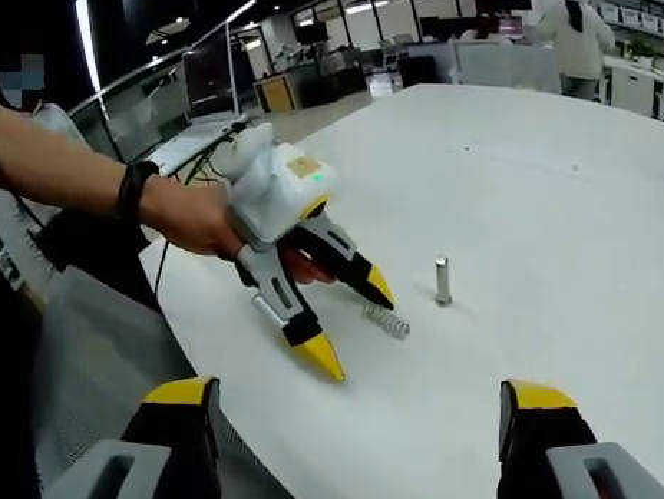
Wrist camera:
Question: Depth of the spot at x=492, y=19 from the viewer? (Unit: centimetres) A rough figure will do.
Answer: 156 centimetres

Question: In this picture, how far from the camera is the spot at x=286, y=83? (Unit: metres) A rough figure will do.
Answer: 4.73 metres

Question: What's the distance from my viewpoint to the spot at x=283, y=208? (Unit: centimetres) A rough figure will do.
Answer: 20 centimetres

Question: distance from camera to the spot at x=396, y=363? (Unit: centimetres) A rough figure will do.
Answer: 25 centimetres

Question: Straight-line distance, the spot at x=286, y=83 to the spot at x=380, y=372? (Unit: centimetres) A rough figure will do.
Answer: 547 centimetres

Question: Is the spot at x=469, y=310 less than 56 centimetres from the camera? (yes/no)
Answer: yes

